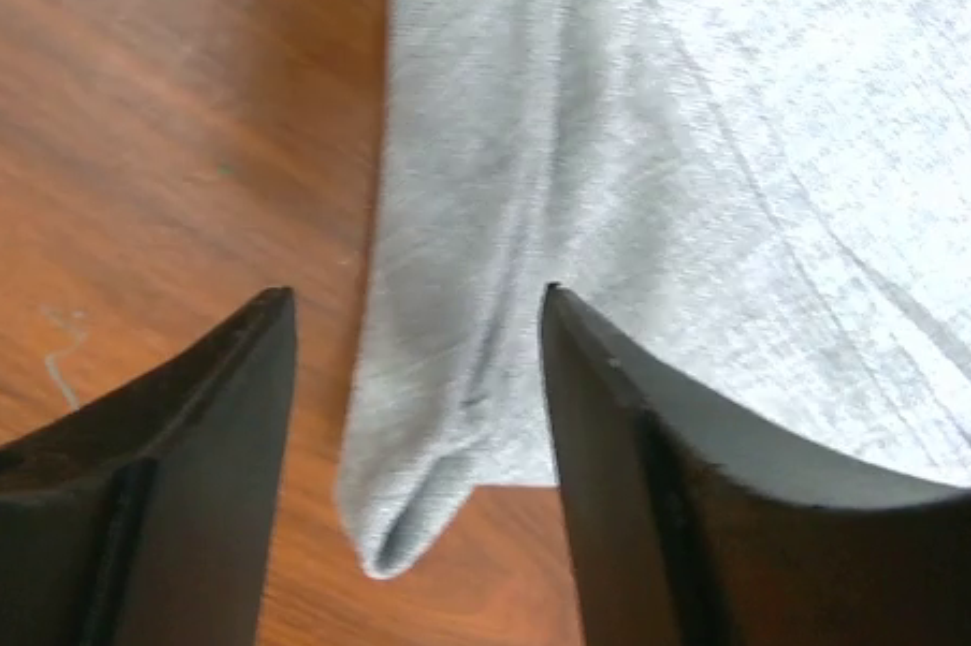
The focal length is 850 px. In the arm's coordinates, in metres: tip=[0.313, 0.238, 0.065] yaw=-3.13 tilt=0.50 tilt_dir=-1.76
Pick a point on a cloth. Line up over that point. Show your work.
Cloth: at (776, 114)
Spot straight below the gripper: (392, 197)
Offset right in the picture ≈ 0.091 m
Offset up in the picture ≈ 0.018 m
Picture right, in the arm's axes = (cos(yaw), sin(yaw)) = (cos(-3.13), sin(-3.13)) = (-1.000, -0.012)
Picture up, in the arm's axes = (-sin(yaw), cos(yaw)) = (0.012, -1.000)
Move = offset right × picture right + offset up × picture up = 0.091 × (-1.000, -0.012) + 0.018 × (0.012, -1.000) = (-0.091, -0.019) m
Goal = tip + move = (0.313, 0.238) + (-0.091, -0.019) = (0.222, 0.219) m
Length of the move = √((-0.091)² + (-0.019)²) = 0.093 m
Lined up before the move (within 0.02 m)? 0.093 ≥ 0.02, so no
